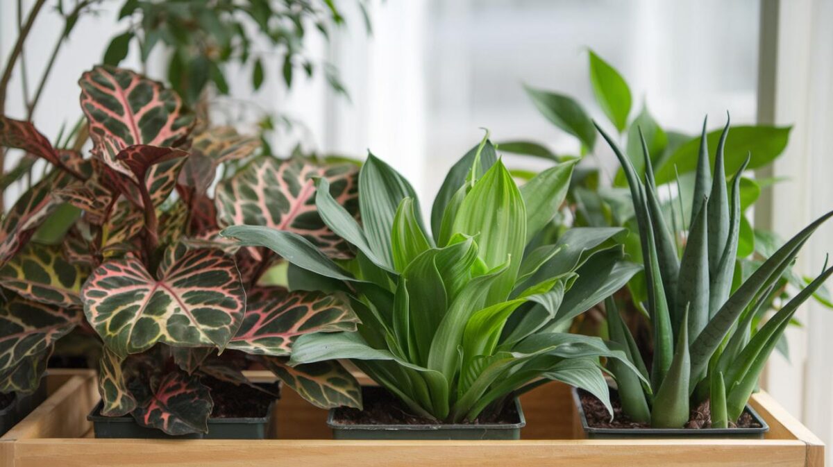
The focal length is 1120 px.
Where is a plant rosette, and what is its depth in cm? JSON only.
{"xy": [455, 288], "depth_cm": 62.3}
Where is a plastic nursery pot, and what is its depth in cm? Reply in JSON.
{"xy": [423, 429], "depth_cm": 61.8}
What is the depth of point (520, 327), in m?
0.650
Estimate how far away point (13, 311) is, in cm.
65.6
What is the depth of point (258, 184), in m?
0.716
